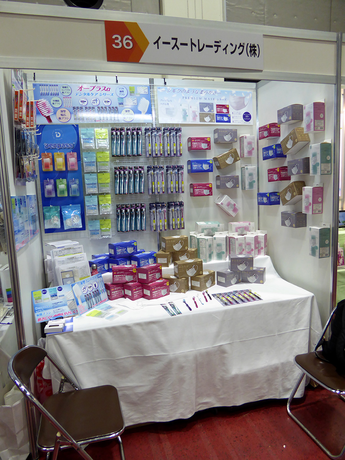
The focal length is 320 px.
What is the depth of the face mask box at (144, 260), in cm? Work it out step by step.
Endpoints: (130, 262), (155, 256)
Actual size ≈ 20.6 cm
Size in the image = √((155 - 130)² + (262 - 256)²) = 26 px
Depth = focal length · actual size / size in the image = 320 · 20.6 / 26 = 253.5 cm
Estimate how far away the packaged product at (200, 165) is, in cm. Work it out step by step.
Endpoints: (187, 166), (212, 165)
Actual size ≈ 22.8 cm
Size in the image = √((212 - 187)² + (166 - 165)²) = 25 px
Depth = focal length · actual size / size in the image = 320 · 22.8 / 25 = 291.8 cm
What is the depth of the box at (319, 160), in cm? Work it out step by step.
Endpoints: (320, 142), (320, 174)
Actual size ≈ 21.6 cm
Size in the image = 174 - 142 = 32 px
Depth = focal length · actual size / size in the image = 320 · 21.6 / 32 = 216.0 cm
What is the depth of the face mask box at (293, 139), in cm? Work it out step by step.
Endpoints: (283, 153), (308, 133)
Actual size ≈ 23.7 cm
Size in the image = √((308 - 283)² + (153 - 133)²) = 32 px
Depth = focal length · actual size / size in the image = 320 · 23.7 / 32 = 237.0 cm
